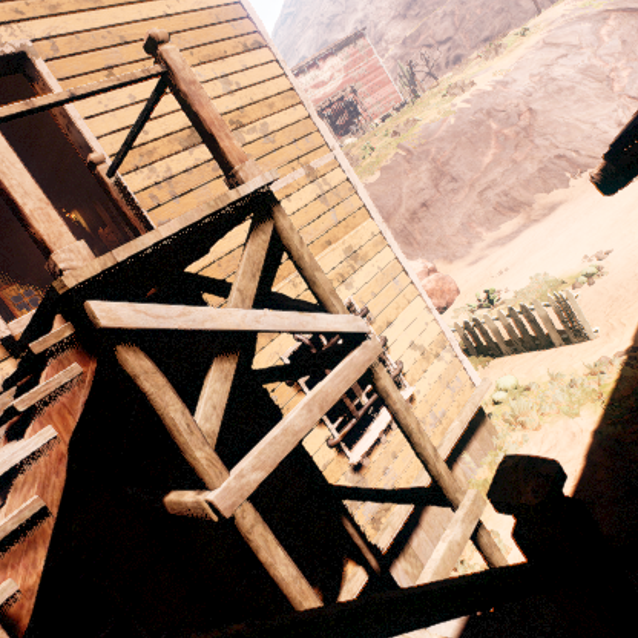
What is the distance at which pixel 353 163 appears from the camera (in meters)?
25.0

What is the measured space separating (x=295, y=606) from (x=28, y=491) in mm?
1583

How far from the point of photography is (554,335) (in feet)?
30.6

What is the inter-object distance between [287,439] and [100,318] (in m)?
1.29

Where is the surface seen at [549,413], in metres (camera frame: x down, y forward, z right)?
(1.42, 7.71, 3.49)

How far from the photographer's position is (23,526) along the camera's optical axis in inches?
86.2

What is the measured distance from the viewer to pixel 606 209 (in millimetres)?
14828

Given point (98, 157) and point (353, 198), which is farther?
point (353, 198)

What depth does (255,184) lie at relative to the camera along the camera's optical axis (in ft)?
10.5

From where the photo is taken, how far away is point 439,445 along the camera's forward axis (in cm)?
664

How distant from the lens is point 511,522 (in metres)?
6.23

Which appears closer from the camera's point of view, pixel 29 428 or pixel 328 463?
pixel 29 428

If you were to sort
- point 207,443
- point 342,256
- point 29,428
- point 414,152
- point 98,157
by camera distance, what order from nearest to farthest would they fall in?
1. point 29,428
2. point 207,443
3. point 98,157
4. point 342,256
5. point 414,152

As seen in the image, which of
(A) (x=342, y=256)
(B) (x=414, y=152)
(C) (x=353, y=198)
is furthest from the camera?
(B) (x=414, y=152)

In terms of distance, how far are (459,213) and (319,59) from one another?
75.1ft

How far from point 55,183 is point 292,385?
1039 cm

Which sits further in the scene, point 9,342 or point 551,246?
point 551,246

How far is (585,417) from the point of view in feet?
23.6

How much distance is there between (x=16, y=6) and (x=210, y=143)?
3147 millimetres

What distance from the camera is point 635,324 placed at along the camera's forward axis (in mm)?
8625

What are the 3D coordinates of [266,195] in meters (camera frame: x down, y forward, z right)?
(-0.86, 3.36, -0.37)

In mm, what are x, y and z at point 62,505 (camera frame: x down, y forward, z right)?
(1496, 3847, -2073)

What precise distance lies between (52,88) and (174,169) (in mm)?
1322
